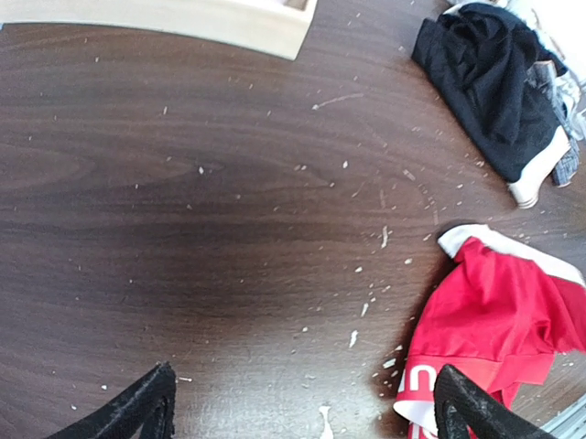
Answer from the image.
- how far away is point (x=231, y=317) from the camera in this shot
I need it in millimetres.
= 187
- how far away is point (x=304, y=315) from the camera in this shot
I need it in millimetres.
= 201
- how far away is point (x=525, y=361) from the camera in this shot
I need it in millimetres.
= 207
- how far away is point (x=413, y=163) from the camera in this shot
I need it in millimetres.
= 255
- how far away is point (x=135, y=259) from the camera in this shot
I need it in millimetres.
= 177
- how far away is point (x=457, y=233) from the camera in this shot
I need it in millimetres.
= 244
